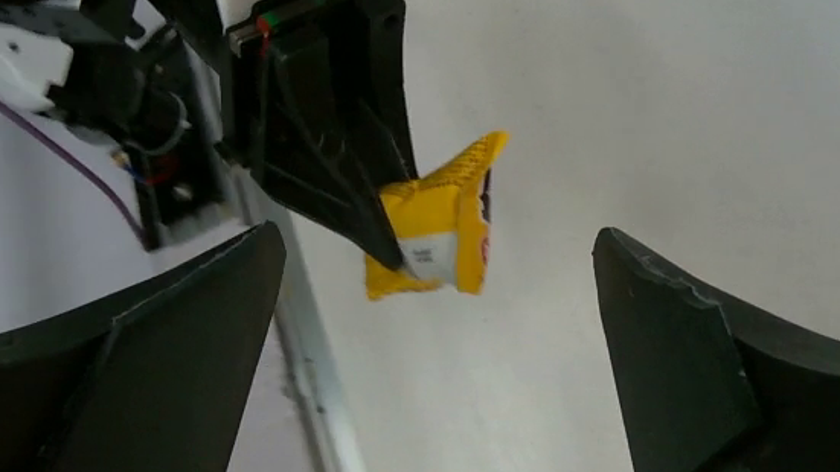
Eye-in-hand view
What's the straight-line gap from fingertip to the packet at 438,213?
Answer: 87 mm.
